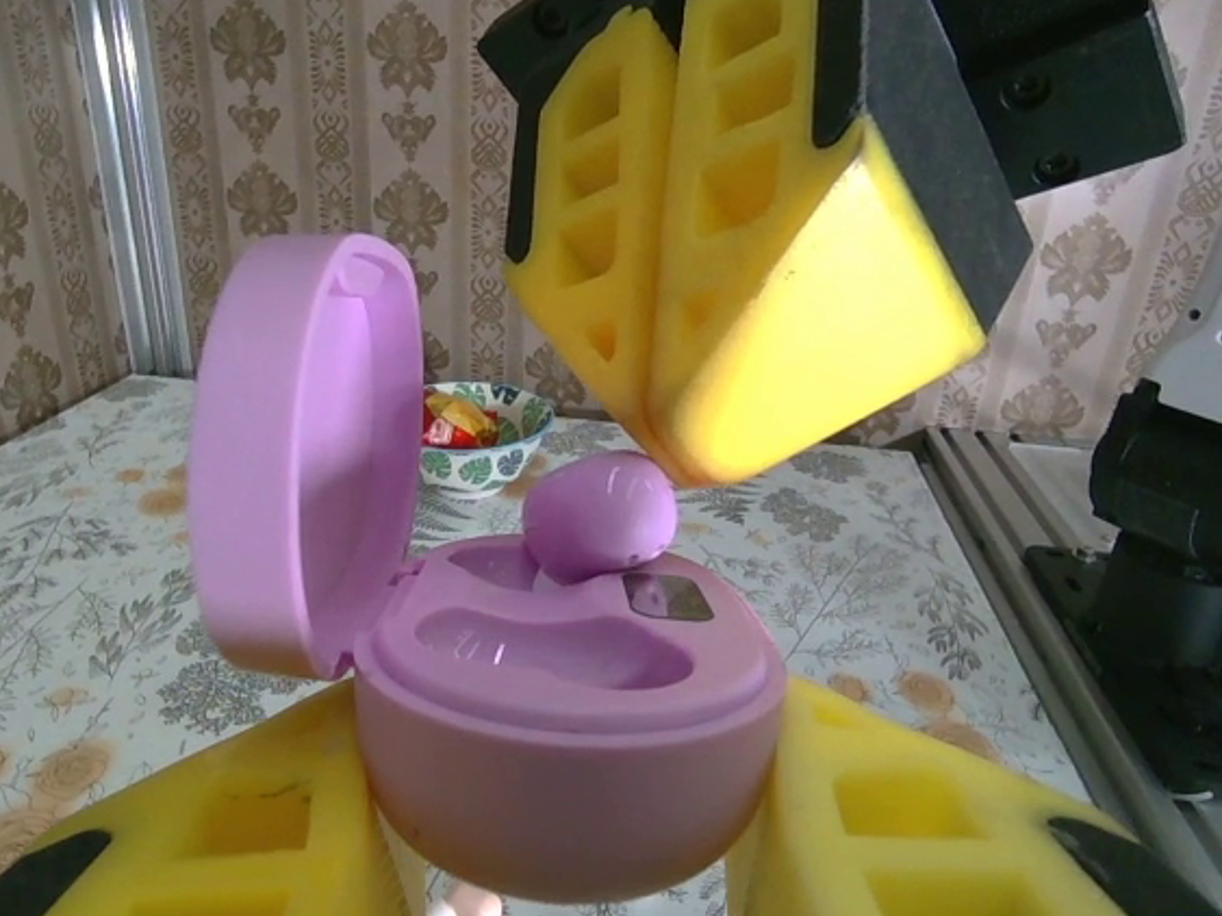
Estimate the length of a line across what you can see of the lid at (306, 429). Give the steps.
Physical span ≈ 3.6 cm
Endpoints: (284, 673), (324, 236)
Apparent span = sqrt((324 - 284)^2 + (673 - 236)^2) = 439 px
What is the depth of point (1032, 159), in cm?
13.3
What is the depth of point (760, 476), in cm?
64.5
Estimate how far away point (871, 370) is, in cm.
9.5
